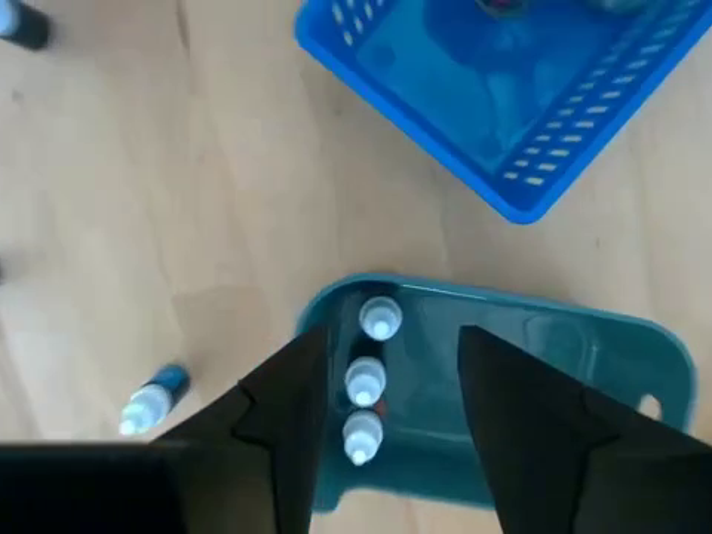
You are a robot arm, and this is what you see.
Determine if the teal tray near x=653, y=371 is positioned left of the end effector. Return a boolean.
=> false
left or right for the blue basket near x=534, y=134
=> right
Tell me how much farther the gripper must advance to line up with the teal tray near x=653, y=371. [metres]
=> 0.076 meters
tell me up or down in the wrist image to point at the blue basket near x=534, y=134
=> up
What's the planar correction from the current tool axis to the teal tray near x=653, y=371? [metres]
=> 0.114 meters to the right and 0.056 meters down
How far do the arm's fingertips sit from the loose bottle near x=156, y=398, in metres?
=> 0.158 meters
